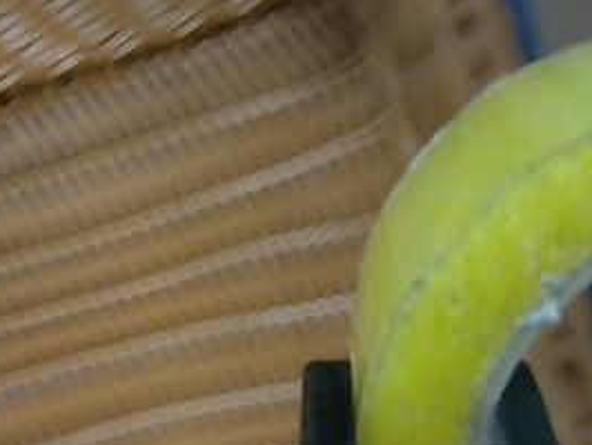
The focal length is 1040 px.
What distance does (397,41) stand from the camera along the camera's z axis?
286 millimetres

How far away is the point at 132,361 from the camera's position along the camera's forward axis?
33.0 centimetres

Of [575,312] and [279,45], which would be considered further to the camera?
[279,45]

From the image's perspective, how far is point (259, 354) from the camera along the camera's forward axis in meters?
0.324

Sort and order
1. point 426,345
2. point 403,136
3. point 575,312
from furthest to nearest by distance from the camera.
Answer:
point 403,136
point 575,312
point 426,345

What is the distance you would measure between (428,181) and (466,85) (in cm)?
11.6

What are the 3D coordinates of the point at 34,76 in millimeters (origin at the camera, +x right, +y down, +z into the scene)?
(-77, -43, 311)

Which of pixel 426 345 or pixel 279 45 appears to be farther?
pixel 279 45

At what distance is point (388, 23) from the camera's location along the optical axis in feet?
0.940

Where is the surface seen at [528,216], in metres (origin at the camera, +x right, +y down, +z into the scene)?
(0.027, -0.001, 0.118)

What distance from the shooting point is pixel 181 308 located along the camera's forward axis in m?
0.324

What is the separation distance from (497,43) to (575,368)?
8.4cm

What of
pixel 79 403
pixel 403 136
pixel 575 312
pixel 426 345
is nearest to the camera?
pixel 426 345

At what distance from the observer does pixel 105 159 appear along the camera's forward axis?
1.039 ft

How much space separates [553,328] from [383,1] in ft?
0.324

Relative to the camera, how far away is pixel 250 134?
12.17 inches

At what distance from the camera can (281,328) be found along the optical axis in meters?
0.321

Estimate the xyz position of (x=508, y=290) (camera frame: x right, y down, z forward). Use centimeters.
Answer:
(2.5, 0.8, 12.1)

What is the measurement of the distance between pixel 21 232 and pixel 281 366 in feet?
0.295

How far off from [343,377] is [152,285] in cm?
18.3

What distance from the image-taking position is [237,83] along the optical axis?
0.307 metres
